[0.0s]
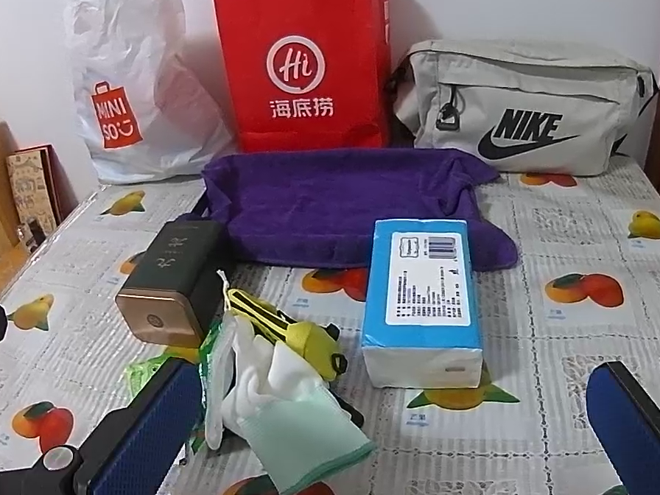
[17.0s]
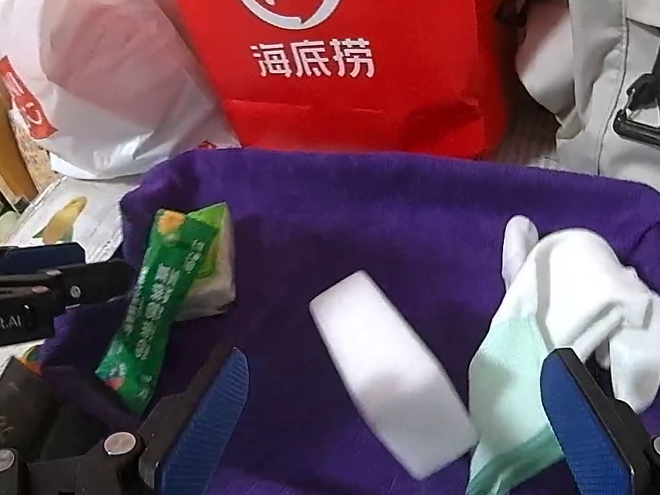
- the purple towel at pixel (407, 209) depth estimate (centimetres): 28.8
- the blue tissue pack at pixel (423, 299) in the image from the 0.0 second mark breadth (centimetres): 8.7
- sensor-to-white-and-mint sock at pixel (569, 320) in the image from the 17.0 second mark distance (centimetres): 16.6
